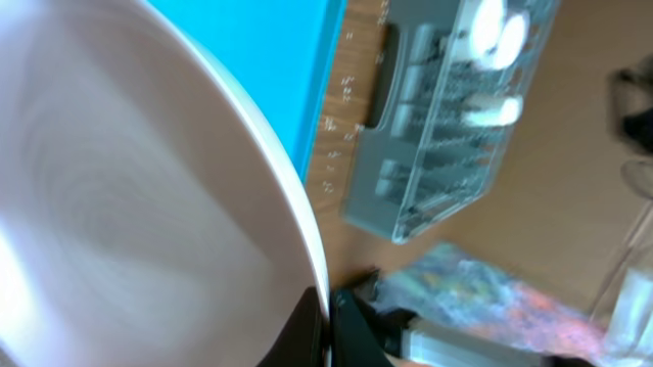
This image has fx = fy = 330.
Who's farther from the camera here, the surface at (447,198) or the surface at (343,15)?
The surface at (447,198).

Distance of the surface at (531,92) relative to the surface at (466,162) in cm?
30.7 cm.

Has the surface at (612,23) got more than 40 cm of space between it and the camera?
Yep.

Which is the closer of the two, the surface at (531,92) or the surface at (386,59)?
The surface at (386,59).

How do the surface at (466,162) and the surface at (374,210) compare, which is closer to the camera?
The surface at (374,210).

